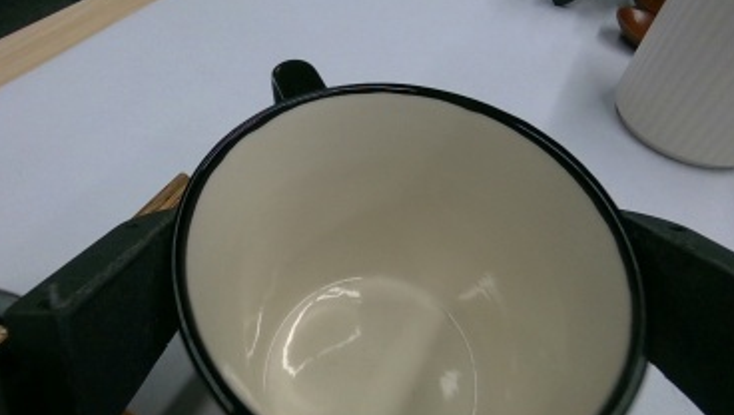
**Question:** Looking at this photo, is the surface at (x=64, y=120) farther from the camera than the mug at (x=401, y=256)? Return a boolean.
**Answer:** true

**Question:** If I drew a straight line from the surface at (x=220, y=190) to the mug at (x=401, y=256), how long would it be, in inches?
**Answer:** That's roughly 2.3in.

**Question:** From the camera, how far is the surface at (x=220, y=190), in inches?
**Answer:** I'd say 3.5in.

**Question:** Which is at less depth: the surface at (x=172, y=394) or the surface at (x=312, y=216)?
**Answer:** The surface at (x=312, y=216) is in front.

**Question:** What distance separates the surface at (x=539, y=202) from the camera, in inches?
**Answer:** The depth is 3.9in.

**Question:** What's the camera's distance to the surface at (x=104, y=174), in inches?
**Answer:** Its depth is about 8.3in.

